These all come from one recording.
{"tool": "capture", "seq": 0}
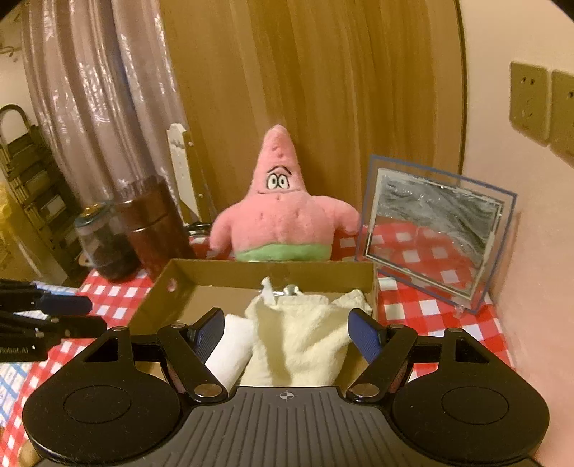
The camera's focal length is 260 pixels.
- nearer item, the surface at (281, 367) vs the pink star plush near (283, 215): The surface at (281, 367)
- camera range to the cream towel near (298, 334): 29.1 centimeters
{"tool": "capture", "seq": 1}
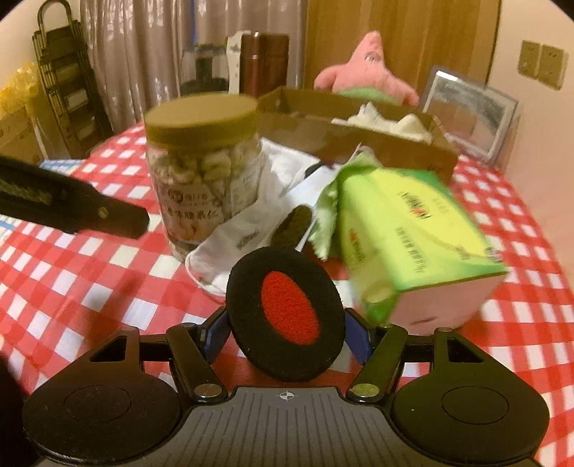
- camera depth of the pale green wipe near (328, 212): 21.6 centimeters
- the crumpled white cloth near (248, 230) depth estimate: 22.8 centimeters
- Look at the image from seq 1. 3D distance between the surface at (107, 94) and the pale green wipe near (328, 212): 228.7 centimeters
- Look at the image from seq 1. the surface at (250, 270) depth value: 14.3 centimeters
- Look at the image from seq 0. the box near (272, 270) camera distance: 39.2 centimeters
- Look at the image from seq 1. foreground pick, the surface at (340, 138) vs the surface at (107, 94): The surface at (340, 138)
